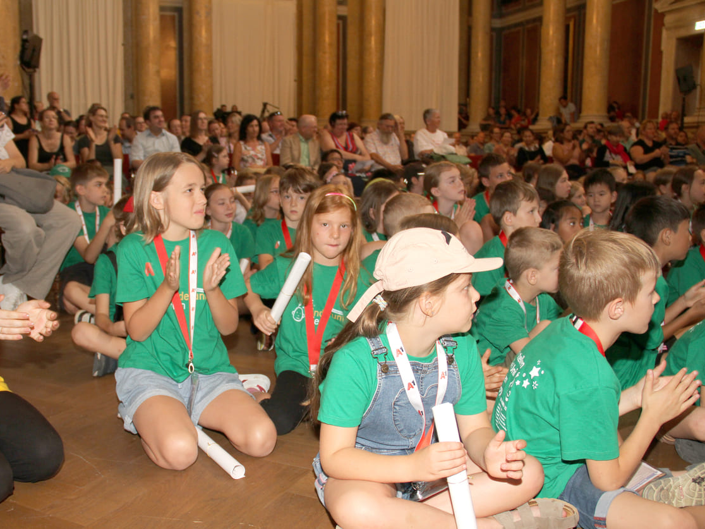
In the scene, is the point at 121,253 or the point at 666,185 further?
the point at 666,185

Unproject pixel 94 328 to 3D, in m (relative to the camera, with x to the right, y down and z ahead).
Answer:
(-1.42, 0.35, 3.57)

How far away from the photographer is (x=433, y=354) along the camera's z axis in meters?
2.07

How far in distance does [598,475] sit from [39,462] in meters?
2.03

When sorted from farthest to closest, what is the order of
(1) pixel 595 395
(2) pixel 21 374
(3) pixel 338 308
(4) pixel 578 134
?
(4) pixel 578 134, (2) pixel 21 374, (3) pixel 338 308, (1) pixel 595 395

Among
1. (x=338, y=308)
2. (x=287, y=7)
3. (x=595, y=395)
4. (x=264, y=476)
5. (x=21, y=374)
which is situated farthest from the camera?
(x=287, y=7)

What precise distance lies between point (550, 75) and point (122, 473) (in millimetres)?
15389

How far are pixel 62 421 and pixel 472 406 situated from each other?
212cm

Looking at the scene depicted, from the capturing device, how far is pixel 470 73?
66.3 feet

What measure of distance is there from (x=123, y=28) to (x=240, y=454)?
15.0m

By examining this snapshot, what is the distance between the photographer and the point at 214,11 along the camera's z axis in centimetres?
1730

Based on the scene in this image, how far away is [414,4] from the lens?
15599mm

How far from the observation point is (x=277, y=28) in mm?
18028

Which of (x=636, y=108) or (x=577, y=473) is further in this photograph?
(x=636, y=108)

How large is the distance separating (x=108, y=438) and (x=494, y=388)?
1.78 meters

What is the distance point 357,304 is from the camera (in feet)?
6.48

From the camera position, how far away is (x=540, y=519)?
6.51 ft

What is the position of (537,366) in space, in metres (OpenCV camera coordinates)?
(0.58, 0.32, 2.02)

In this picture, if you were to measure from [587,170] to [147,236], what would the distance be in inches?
315

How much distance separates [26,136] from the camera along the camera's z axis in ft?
24.9

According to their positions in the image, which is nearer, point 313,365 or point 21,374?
point 313,365

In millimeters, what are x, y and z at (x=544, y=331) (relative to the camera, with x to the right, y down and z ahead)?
(634, 222, 2133)

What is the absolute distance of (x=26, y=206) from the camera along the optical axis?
16.0ft
